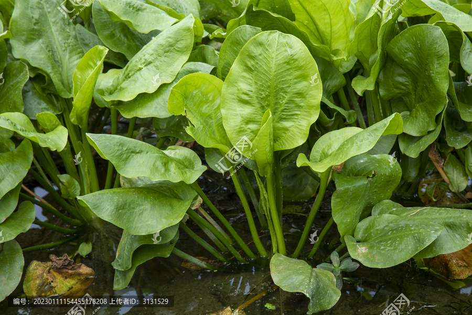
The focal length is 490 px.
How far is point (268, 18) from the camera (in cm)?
77.8
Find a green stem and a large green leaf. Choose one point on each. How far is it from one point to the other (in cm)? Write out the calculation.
Green stem: pixel (313, 211), depth: about 75.8 cm
Large green leaf: pixel (272, 91), depth: about 68.9 cm
Offset across the image: about 19.2 cm
Depth offset = 75.8 - 68.9 = 6.9 cm
Total distance = sqrt(offset across the image^2 + depth offset^2) = sqrt(19.2^2 + 6.9^2) = 20.4 cm
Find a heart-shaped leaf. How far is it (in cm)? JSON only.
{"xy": [142, 206], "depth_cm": 68.8}
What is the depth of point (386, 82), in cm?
78.8
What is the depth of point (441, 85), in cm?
70.1
